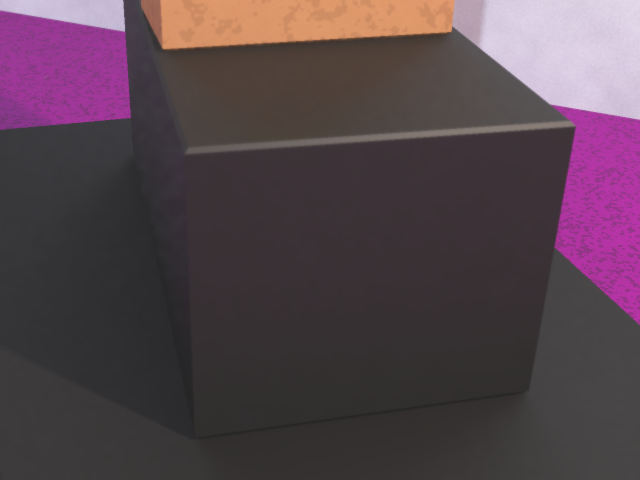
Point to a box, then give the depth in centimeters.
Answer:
(345, 222), 17.0 centimeters

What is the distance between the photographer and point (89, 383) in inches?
7.87

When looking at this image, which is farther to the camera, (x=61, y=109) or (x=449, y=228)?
(x=61, y=109)

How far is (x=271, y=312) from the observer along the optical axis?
0.175 meters

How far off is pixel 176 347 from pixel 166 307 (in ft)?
0.067

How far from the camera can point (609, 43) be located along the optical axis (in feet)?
1.318

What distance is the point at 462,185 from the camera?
0.172 meters

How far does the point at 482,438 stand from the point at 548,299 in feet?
0.187

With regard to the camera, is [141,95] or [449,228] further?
[141,95]

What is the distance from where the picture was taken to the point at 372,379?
189mm

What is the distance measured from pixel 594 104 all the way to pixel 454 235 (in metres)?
0.262

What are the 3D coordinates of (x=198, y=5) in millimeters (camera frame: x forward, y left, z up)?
(195, 25, 48)

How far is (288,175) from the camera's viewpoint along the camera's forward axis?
0.163 meters

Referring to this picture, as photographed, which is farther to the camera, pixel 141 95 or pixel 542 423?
pixel 141 95

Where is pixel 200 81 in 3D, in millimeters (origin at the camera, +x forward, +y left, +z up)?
(184, 23, 30)

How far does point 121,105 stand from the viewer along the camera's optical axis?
0.404 meters

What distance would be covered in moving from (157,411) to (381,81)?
0.079 meters

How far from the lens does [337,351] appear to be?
0.184 m
